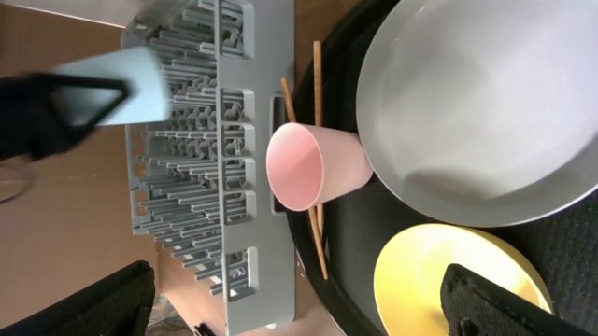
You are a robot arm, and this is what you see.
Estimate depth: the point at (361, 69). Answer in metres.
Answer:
Around 0.301 m
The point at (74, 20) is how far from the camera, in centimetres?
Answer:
Around 78.4 cm
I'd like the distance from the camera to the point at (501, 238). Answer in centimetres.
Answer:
Around 21.9 cm
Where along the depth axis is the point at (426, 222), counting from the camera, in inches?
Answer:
Around 10.3 in
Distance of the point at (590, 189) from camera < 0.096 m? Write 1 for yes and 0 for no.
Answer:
0
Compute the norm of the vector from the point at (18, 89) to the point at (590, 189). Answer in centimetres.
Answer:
Around 38.6 cm
